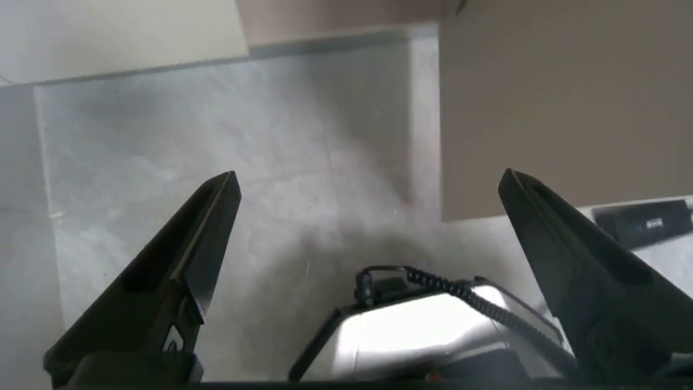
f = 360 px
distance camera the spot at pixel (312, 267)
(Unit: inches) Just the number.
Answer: 28.5
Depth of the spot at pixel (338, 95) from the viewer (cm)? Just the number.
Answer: 74.0
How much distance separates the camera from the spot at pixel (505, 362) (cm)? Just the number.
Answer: 49.3
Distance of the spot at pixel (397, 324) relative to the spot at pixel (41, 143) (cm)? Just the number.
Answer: 71.4
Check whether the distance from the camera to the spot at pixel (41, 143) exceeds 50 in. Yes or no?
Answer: No
